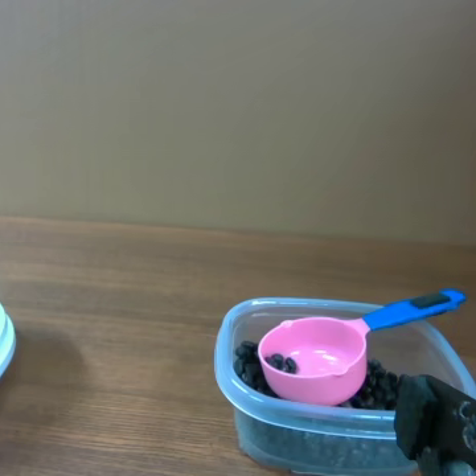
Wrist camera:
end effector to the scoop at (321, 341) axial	18.9 cm
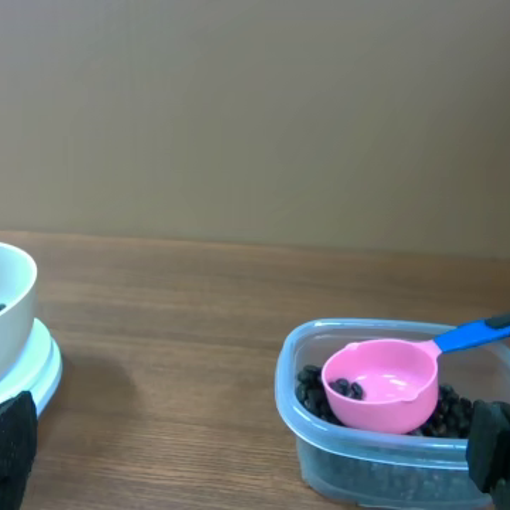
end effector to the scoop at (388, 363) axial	19.1 cm
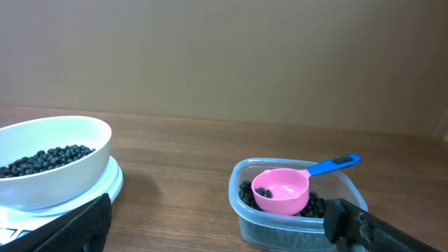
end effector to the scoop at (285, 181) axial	18.9 cm
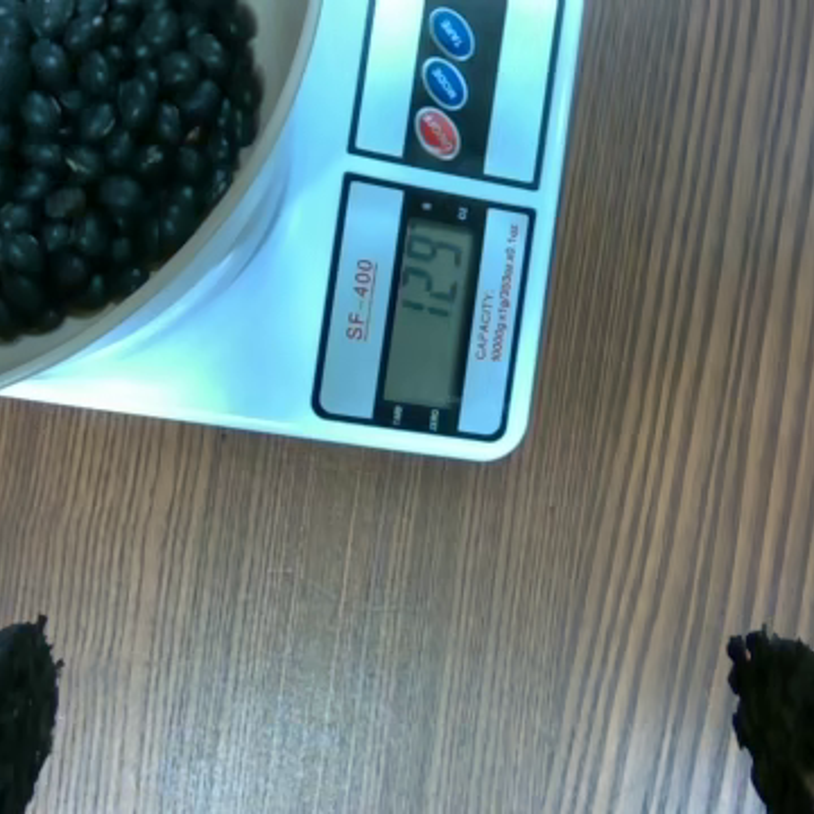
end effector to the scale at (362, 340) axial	11.9 cm
